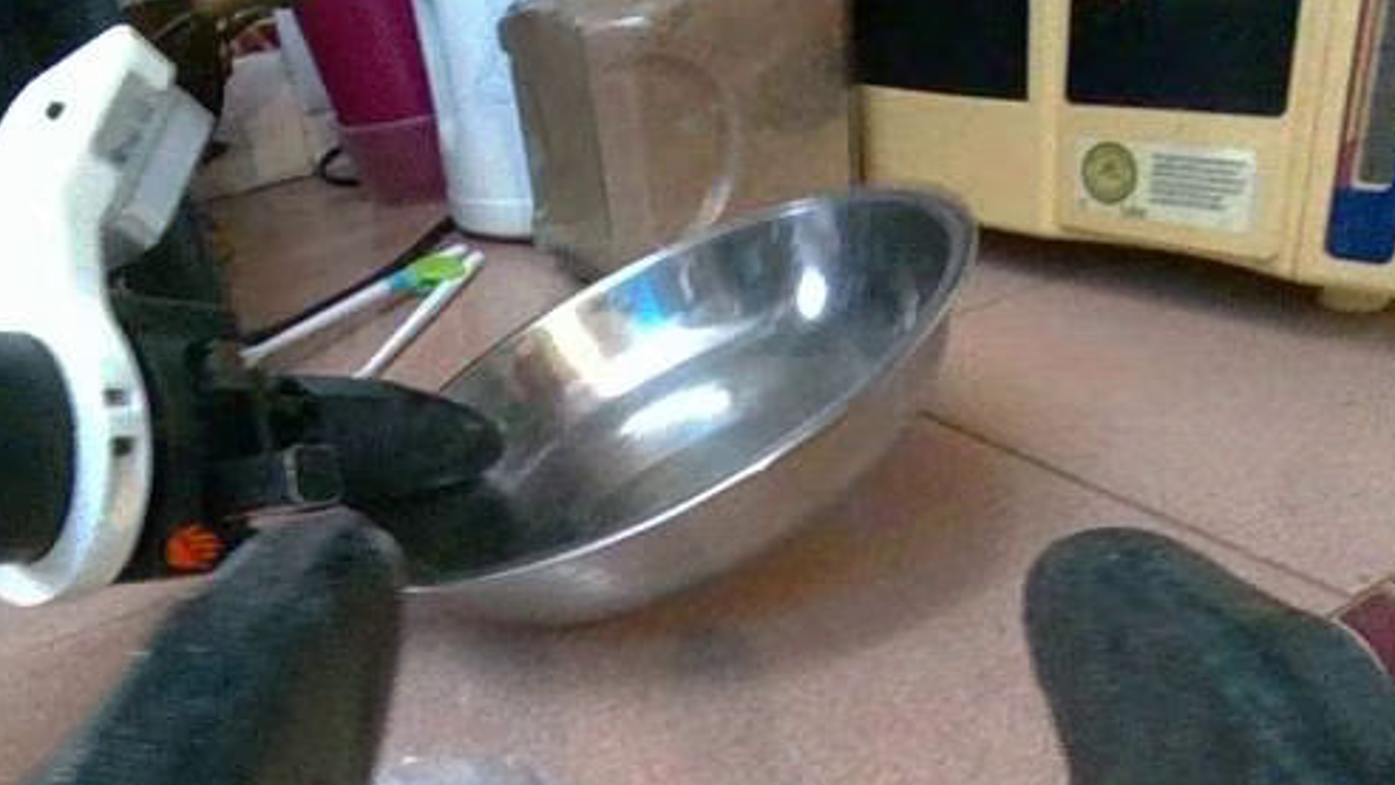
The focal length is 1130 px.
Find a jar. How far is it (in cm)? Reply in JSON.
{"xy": [673, 35], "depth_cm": 38.6}
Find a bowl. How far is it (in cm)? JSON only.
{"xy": [687, 409], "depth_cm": 30.6}
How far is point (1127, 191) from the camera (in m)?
0.350
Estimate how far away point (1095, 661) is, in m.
0.089
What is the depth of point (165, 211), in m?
0.238
